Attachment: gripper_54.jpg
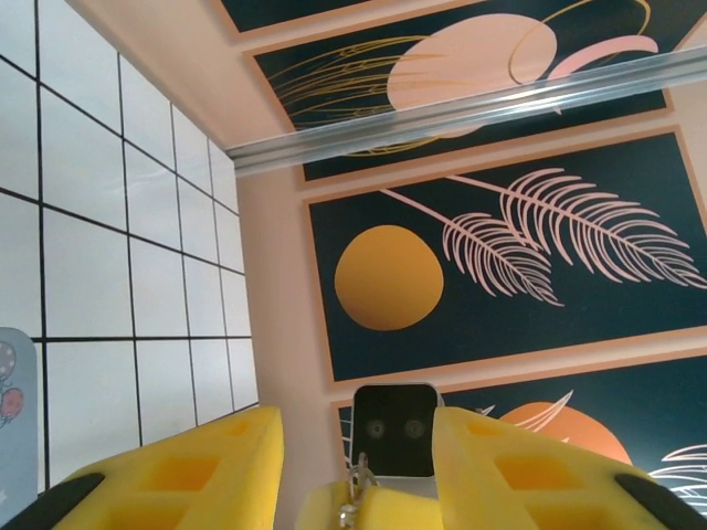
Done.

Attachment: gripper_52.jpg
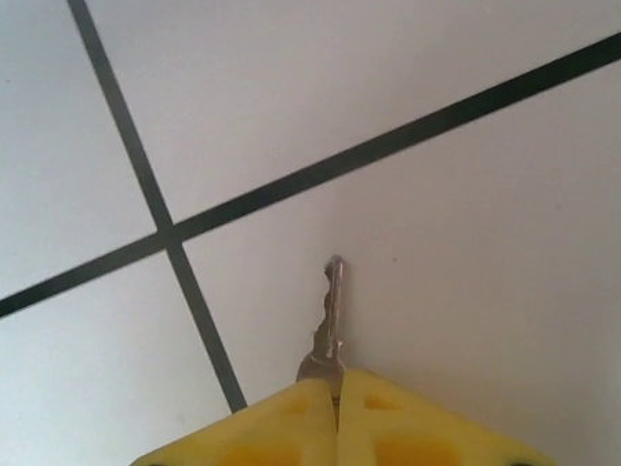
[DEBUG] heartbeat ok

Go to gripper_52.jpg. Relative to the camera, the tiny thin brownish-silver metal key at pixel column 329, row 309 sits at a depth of 100 mm.
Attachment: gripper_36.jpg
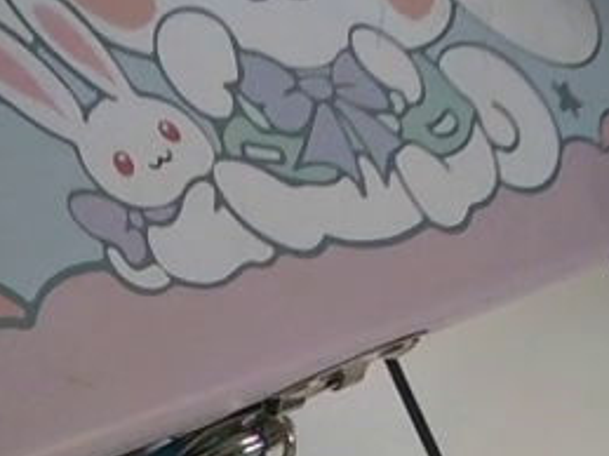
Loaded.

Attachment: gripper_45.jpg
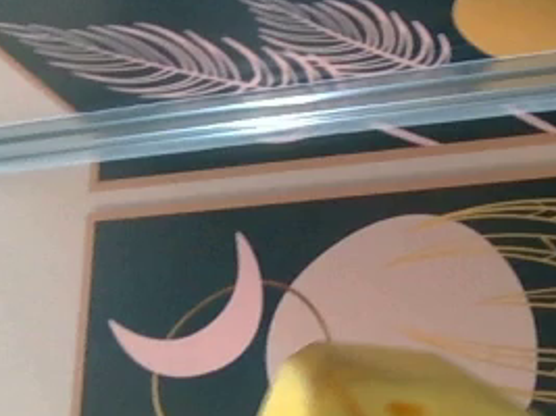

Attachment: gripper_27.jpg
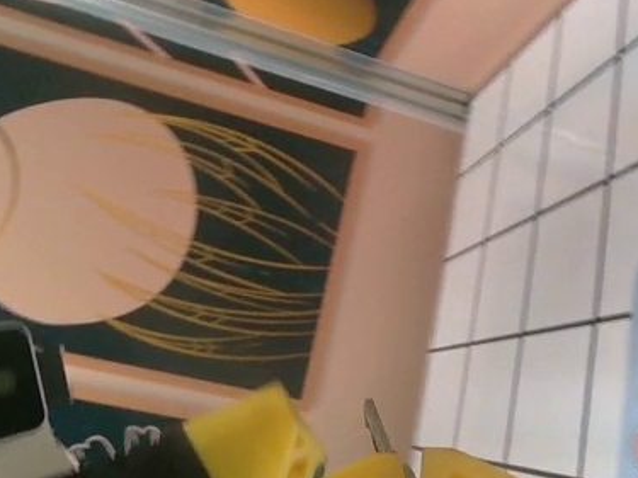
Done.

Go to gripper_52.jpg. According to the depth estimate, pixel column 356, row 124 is 94 mm from the camera.
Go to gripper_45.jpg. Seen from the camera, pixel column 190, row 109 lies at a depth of 869 mm.
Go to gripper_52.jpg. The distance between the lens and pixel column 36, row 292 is 120 mm.
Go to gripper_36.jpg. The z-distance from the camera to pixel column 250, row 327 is 83 mm.
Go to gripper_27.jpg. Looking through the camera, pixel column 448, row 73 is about 815 mm away.
